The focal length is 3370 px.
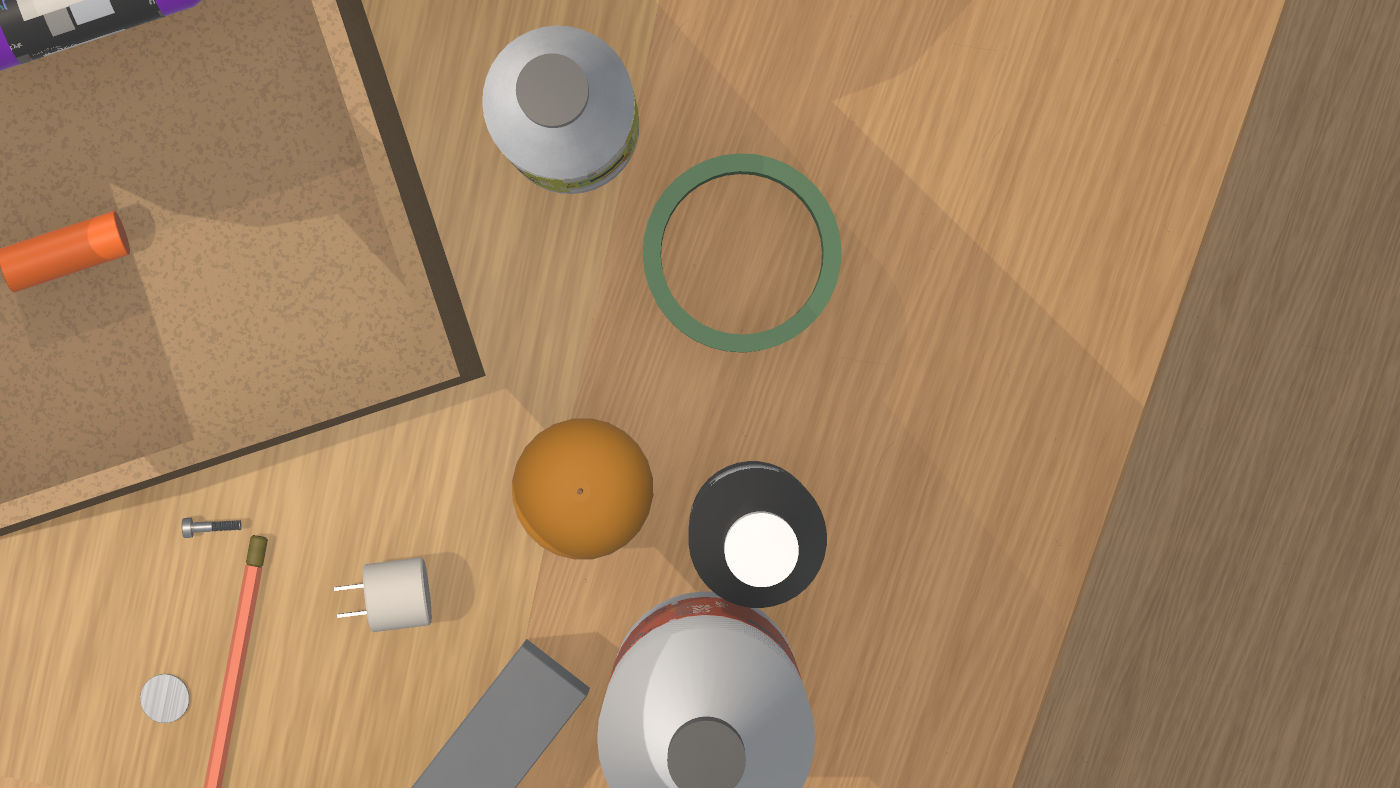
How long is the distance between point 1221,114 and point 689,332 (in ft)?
0.895

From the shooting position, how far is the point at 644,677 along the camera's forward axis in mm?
1346

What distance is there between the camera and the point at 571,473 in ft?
5.032

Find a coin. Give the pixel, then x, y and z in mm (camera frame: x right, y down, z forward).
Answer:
[164,698], at (-253, 144, 1592)

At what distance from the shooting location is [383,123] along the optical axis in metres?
1.465

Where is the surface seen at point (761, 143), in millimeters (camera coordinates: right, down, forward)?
(29, -118, 1593)

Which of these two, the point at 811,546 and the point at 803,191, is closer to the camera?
the point at 811,546

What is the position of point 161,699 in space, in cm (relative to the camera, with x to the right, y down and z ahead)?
(-25.4, 14.4, 159.2)

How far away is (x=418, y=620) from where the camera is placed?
1571mm

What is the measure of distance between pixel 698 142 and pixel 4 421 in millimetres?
353

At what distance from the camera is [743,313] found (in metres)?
1.593

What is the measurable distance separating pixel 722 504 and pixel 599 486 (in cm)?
11.5

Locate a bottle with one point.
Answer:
(705, 701)

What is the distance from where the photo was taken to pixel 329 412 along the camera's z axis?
1.423 meters

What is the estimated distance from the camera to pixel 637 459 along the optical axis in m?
1.549

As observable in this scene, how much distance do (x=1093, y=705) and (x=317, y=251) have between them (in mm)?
941

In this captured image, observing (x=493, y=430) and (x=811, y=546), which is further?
(x=493, y=430)

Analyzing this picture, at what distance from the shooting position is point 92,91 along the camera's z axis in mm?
1589
